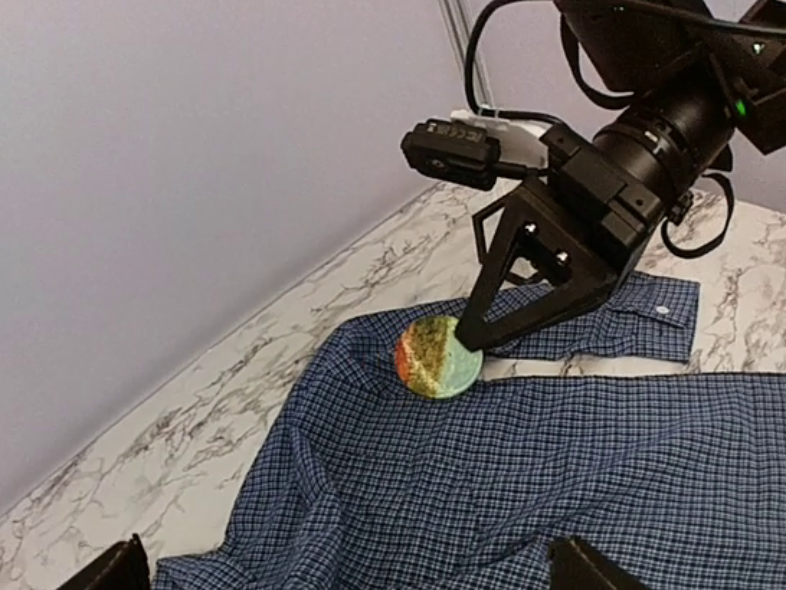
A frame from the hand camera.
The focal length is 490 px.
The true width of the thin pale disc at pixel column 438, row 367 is 1.3 inches.
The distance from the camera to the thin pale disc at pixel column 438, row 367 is 8.9 inches.
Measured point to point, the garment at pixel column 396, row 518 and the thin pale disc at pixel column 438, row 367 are 7.0 inches apart.
